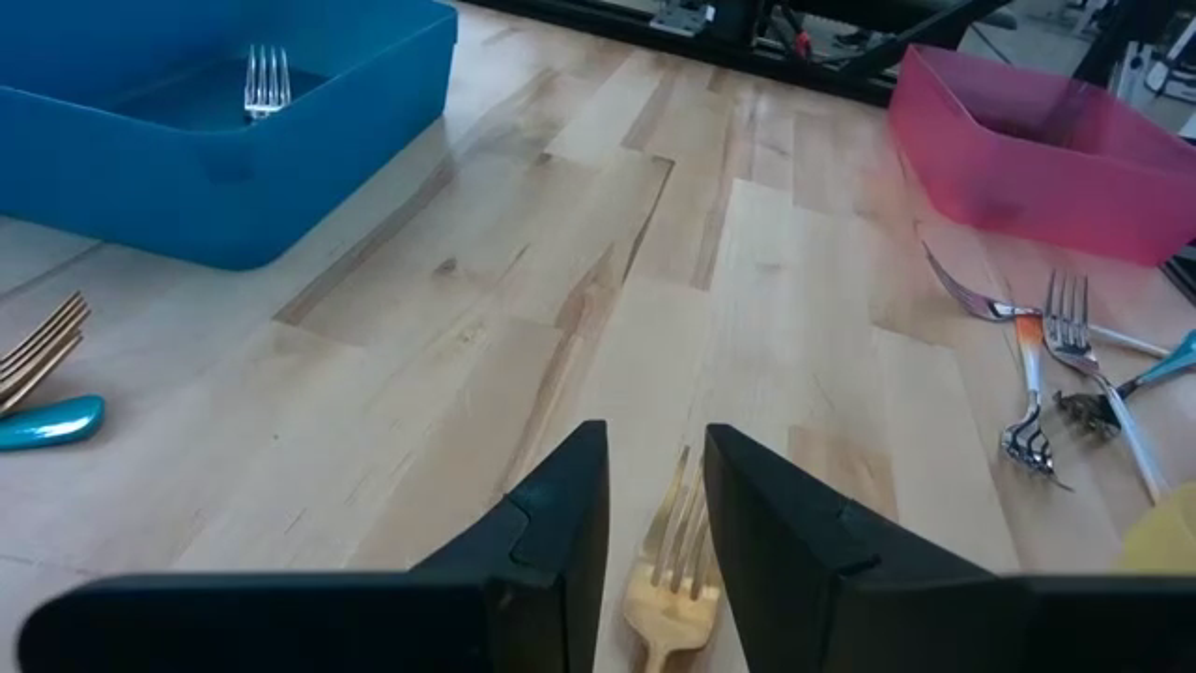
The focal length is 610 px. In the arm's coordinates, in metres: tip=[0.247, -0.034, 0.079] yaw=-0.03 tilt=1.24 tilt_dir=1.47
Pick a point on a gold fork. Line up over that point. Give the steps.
Gold fork: at (675, 586)
Where the gripper would land: (575, 666)
Error right in the image ≈ 0.029 m
Error up in the image ≈ 0.024 m
Image right, in the arm's axes = (cos(yaw), sin(yaw)) = (cos(-0.03), sin(-0.03)) = (1.000, -0.030)
Image up, in the arm's axes = (-sin(yaw), cos(yaw)) = (0.030, 1.000)
Move = error right · image right + error up · image up = 0.029 · (1.000, -0.030) + 0.024 · (0.030, 1.000) = (0.030, 0.023) m
Target = tip + move = (0.247, -0.034) + (0.030, 0.023) = (0.277, -0.011) m
Distance to move = √(0.030² + 0.023²) = 0.038 m
Already lined up (within 0.02 m)? 0.038 ≥ 0.02, so no
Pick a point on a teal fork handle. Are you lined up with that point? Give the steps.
Teal fork handle: at (60, 423)
Where the gripper would land: (575, 666)
Error right in the image ≈ -0.170 m
Error up in the image ≈ 0.060 m
Image right, in the arm's axes = (cos(yaw), sin(yaw)) = (cos(-0.03), sin(-0.03)) = (1.000, -0.030)
Image up, in the arm's axes = (-sin(yaw), cos(yaw)) = (0.030, 1.000)
Move = error right · image right + error up · image up = -0.170 · (1.000, -0.030) + 0.060 · (0.030, 1.000) = (-0.168, 0.065) m
Target = tip + move = (0.247, -0.034) + (-0.168, 0.065) = (0.079, 0.031) m
Distance to move = √((-0.168)² + 0.065²) = 0.180 m
Lined up (within 0.02 m)? 0.180 ≥ 0.02, so no
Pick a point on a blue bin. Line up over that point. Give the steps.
Blue bin: at (139, 167)
Where the gripper would land: (575, 666)
Error right in the image ≈ -0.185 m
Error up in the image ≈ 0.151 m
Image right, in the arm's axes = (cos(yaw), sin(yaw)) = (cos(-0.03), sin(-0.03)) = (1.000, -0.030)
Image up, in the arm's axes = (-sin(yaw), cos(yaw)) = (0.030, 1.000)
Move = error right · image right + error up · image up = -0.185 · (1.000, -0.030) + 0.151 · (0.030, 1.000) = (-0.180, 0.157) m
Target = tip + move = (0.247, -0.034) + (-0.180, 0.157) = (0.067, 0.123) m
Distance to move = √((-0.180)² + 0.157²) = 0.239 m
Already lined up (within 0.02 m)? 0.239 ≥ 0.02, so no
